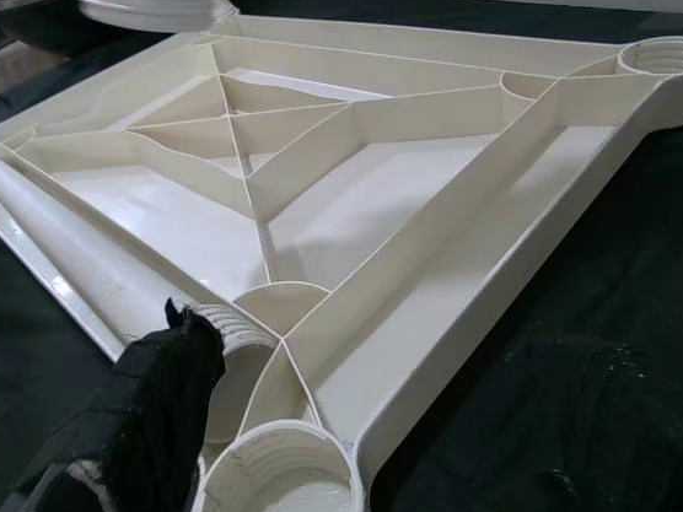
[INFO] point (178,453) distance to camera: 3.1 inches.
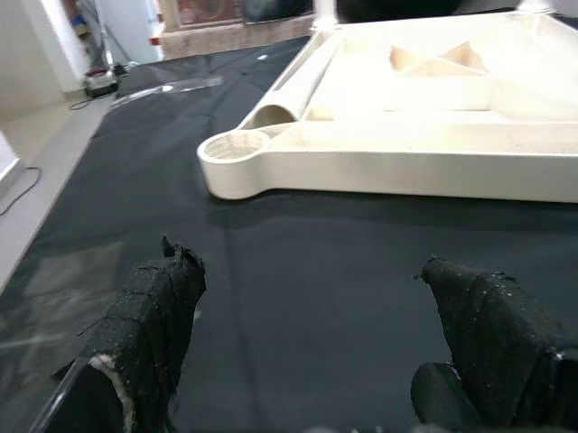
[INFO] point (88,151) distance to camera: 16.0 inches.
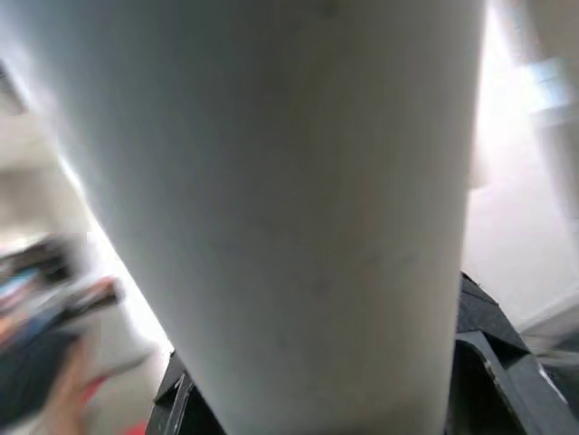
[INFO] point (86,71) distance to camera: 1.6 inches.
